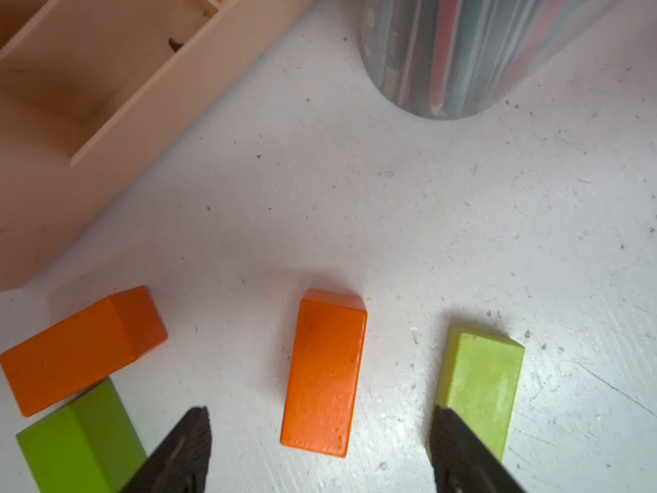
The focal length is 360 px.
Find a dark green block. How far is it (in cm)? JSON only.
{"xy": [83, 450], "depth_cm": 15.9}
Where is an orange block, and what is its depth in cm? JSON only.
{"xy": [105, 337], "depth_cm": 15.9}
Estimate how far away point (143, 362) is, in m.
0.188
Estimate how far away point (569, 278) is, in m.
0.176
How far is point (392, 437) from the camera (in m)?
0.180
